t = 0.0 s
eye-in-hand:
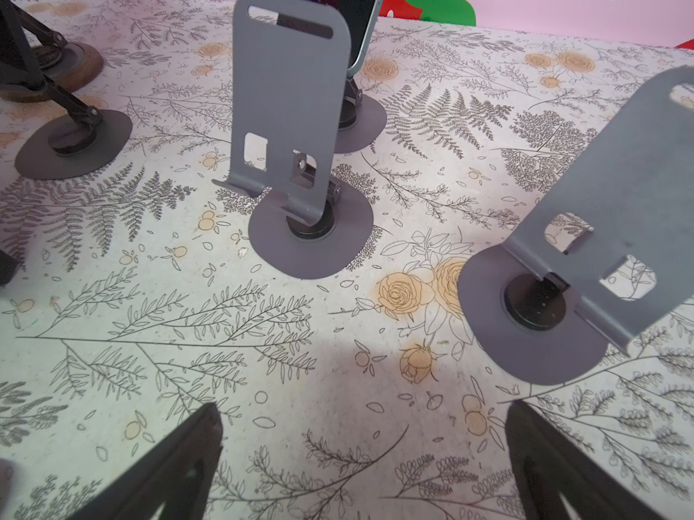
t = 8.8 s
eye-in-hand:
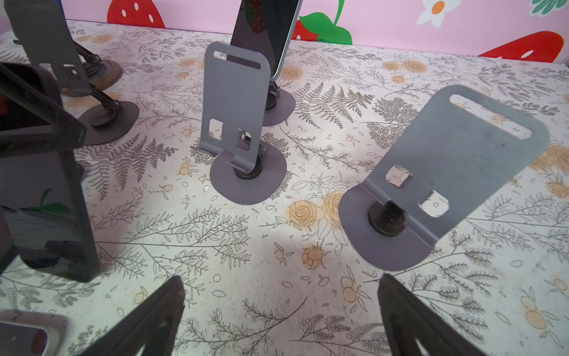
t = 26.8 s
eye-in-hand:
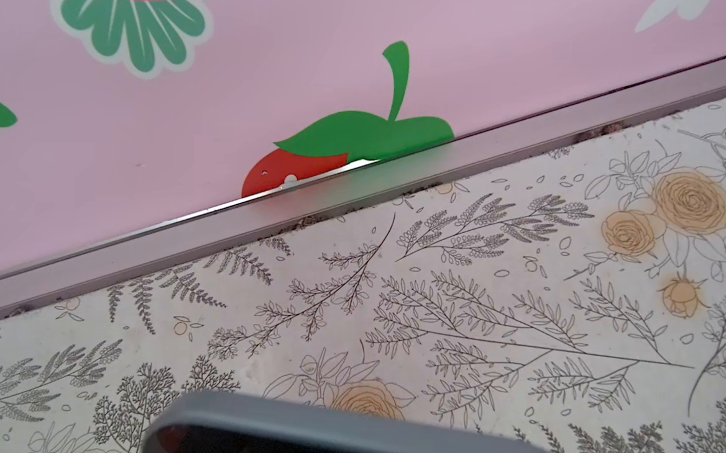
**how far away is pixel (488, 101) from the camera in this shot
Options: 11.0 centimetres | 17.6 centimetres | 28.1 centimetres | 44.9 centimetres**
28.1 centimetres

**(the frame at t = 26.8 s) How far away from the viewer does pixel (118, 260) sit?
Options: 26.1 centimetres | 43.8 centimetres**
26.1 centimetres

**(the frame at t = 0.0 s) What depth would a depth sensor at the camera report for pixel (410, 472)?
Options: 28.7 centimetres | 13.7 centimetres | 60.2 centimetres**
13.7 centimetres

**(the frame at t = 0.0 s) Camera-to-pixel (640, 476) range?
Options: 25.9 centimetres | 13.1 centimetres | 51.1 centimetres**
13.1 centimetres

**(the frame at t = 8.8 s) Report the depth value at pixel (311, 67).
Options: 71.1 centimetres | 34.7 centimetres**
34.7 centimetres

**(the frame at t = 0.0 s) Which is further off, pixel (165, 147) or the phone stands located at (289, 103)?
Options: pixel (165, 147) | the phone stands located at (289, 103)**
pixel (165, 147)

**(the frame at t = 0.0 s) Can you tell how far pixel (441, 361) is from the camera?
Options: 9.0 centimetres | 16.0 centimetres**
16.0 centimetres

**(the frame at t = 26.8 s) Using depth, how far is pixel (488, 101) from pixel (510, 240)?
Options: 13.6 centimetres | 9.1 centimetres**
9.1 centimetres

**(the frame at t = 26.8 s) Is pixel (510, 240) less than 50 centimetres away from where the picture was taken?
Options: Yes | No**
Yes

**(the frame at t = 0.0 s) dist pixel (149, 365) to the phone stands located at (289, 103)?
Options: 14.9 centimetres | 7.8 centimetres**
14.9 centimetres

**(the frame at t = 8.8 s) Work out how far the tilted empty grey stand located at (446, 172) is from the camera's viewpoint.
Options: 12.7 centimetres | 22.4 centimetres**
12.7 centimetres

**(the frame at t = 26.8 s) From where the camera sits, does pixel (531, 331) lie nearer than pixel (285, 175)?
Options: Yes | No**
Yes

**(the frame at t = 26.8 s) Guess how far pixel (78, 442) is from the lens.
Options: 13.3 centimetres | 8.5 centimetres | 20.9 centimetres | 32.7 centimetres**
20.9 centimetres

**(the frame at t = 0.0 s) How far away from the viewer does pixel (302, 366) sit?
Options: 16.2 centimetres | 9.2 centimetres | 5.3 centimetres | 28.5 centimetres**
16.2 centimetres

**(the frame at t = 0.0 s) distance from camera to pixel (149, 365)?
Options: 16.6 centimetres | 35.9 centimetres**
16.6 centimetres

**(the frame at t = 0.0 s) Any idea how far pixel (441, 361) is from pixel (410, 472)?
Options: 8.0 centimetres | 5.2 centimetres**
5.2 centimetres

